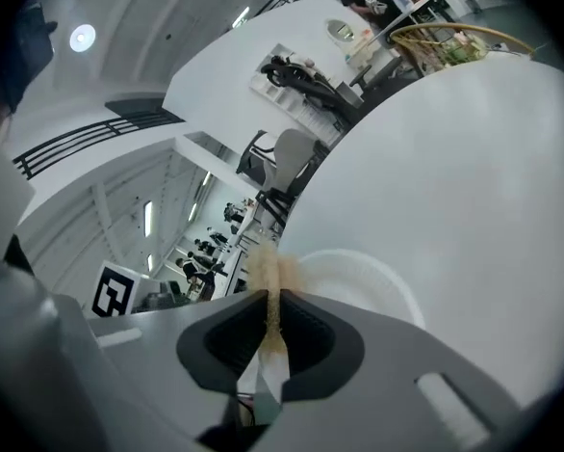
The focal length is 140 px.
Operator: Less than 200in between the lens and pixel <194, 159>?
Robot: yep
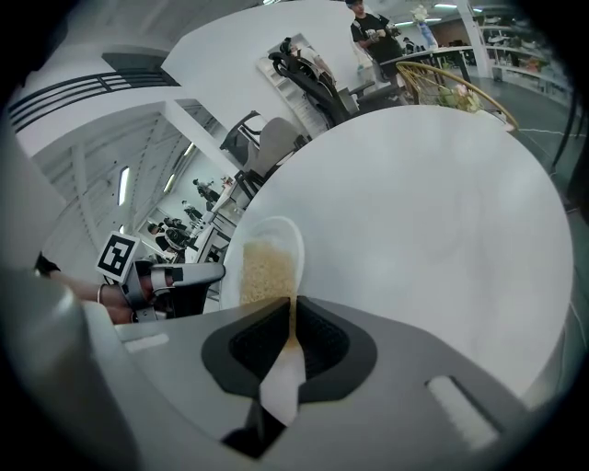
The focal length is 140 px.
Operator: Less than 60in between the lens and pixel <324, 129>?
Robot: nope
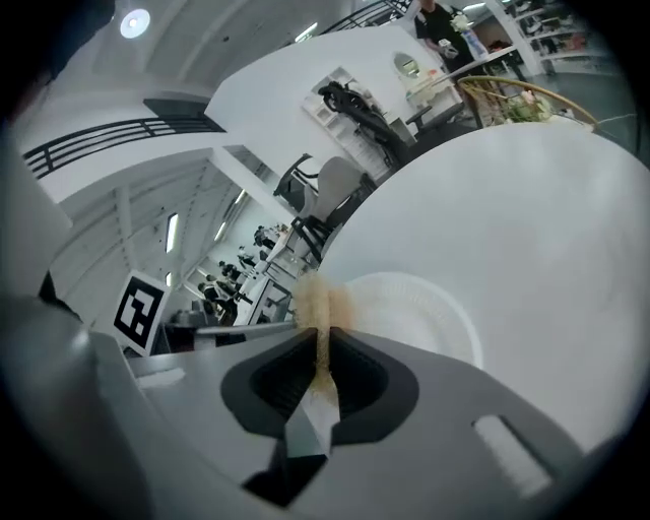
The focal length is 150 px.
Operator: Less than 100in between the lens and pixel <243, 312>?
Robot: yep
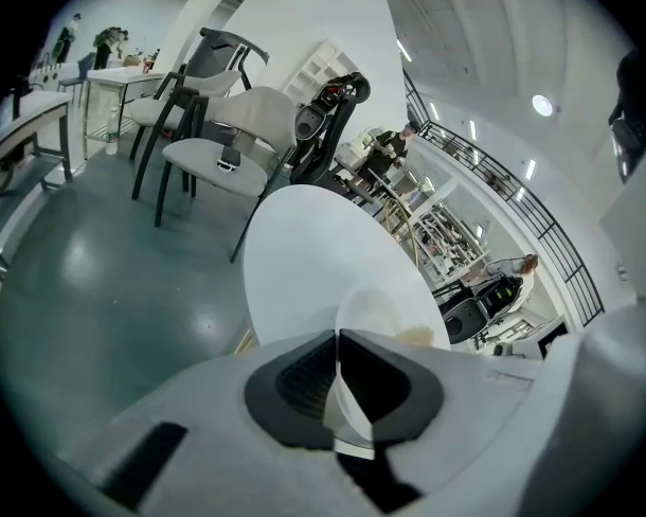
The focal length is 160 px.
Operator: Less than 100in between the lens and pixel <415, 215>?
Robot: nope
